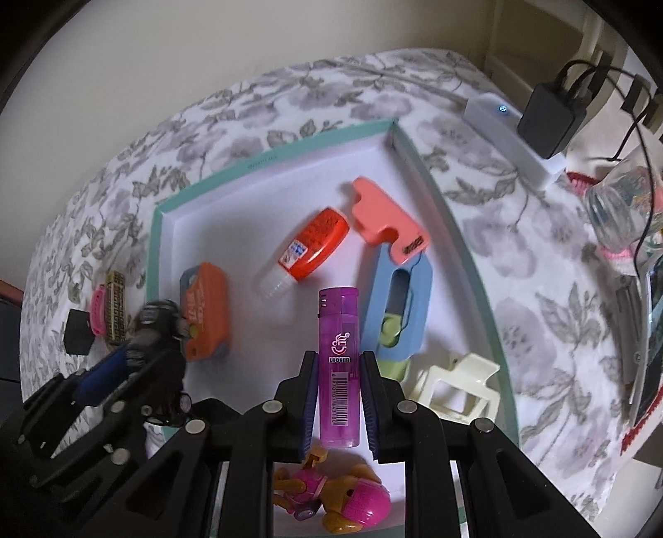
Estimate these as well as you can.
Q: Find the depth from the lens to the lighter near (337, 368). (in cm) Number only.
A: 12
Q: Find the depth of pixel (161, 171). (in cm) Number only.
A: 25
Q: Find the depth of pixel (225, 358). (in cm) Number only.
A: 17
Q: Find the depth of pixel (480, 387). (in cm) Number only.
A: 12
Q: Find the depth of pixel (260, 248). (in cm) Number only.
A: 19
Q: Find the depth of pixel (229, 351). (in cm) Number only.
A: 17
